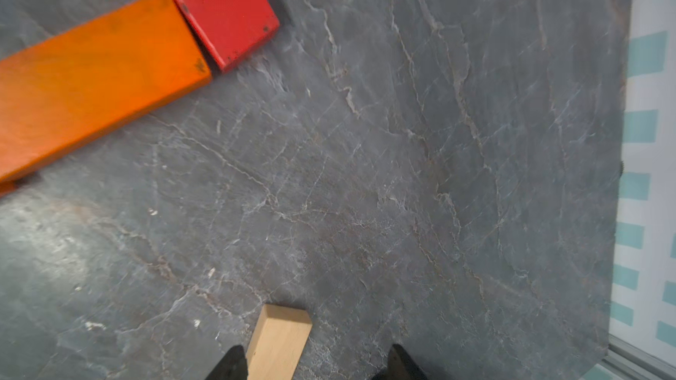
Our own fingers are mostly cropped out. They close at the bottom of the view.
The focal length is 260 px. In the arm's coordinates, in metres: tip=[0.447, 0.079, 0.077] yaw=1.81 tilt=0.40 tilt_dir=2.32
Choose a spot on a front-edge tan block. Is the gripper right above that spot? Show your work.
Front-edge tan block: at (284, 325)
Where the gripper would land: (280, 278)
Offset right in the image ≈ -0.001 m
Offset up in the image ≈ -0.021 m
Image right, in the arm's axes = (cos(yaw), sin(yaw)) = (cos(1.81), sin(1.81)) = (-0.237, 0.972)
Image up, in the arm's axes = (-sin(yaw), cos(yaw)) = (-0.972, -0.237)
Move = offset right × image right + offset up × image up = -0.001 × (-0.237, 0.972) + (-0.021) × (-0.972, -0.237) = (0.021, 0.004) m
Target = tip + move = (0.447, 0.079) + (0.021, 0.004) = (0.468, 0.083) m
Distance to move = √(0.021² + 0.004²) = 0.021 m
Lined up (within 0.02 m)? 0.021 ≥ 0.02, so no
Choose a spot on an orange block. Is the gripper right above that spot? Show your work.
Orange block: at (38, 103)
Where the gripper would land: (280, 278)
Offset right in the image ≈ -0.089 m
Offset up in the image ≈ 0.087 m
Image right, in the arm's axes = (cos(yaw), sin(yaw)) = (cos(1.81), sin(1.81)) = (-0.237, 0.972)
Image up, in the arm's axes = (-sin(yaw), cos(yaw)) = (-0.972, -0.237)
Move = offset right × image right + offset up × image up = -0.089 × (-0.237, 0.972) + 0.087 × (-0.972, -0.237) = (-0.063, -0.107) m
Target = tip + move = (0.447, 0.079) + (-0.063, -0.107) = (0.384, -0.028) m
Distance to move = √((-0.063)² + (-0.107)²) = 0.124 m
Lined up (within 0.02 m)? 0.124 ≥ 0.02, so no
